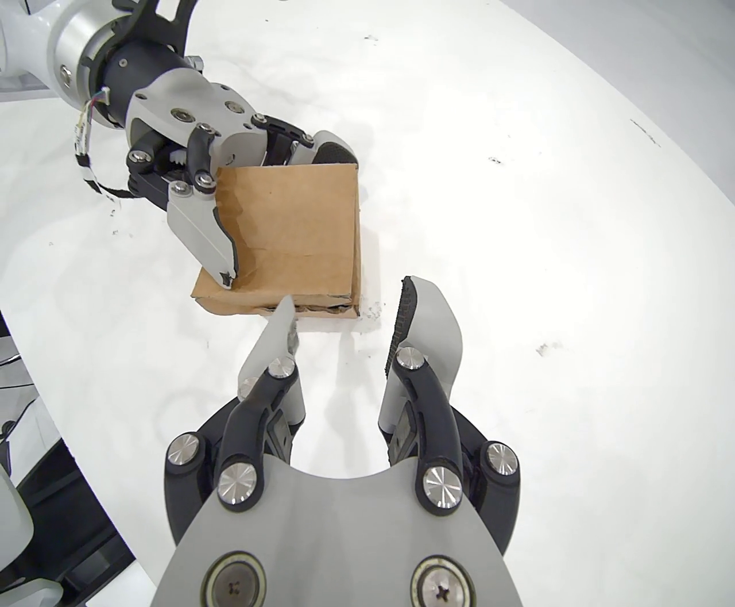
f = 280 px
**Question:** distance from camera to the brown carton at (294, 231) in cm?
**Answer:** 14.7

**Question:** Let me know how far beyond the point at (175, 497) the point at (272, 260) sits along the viewing direction. (Unit: cm)
**Answer:** 8.2

**Question:** What distance separates the point at (271, 285) from the camera in cm?
**Answer:** 14.1

**Question:** Camera distance of the point at (267, 483) in cm?
**Answer:** 6.0

**Question:** Work out how far the brown carton at (294, 231) is from the point at (272, 260). (Unit: cm)
**Answer:** 1.9

